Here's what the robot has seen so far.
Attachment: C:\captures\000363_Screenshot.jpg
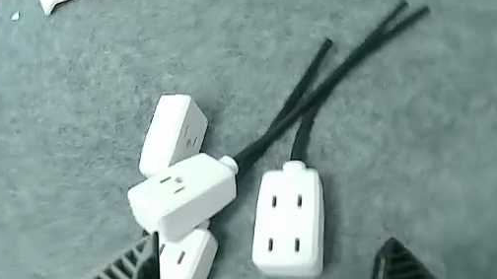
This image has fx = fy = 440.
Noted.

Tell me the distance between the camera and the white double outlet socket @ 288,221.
18.4 centimetres

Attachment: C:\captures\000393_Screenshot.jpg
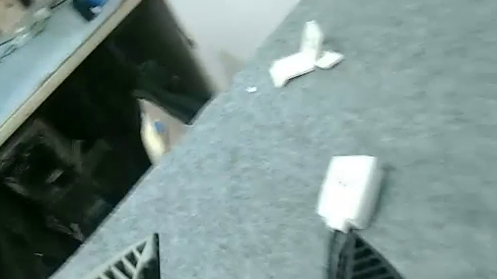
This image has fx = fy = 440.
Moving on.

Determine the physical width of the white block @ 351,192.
3.8 centimetres

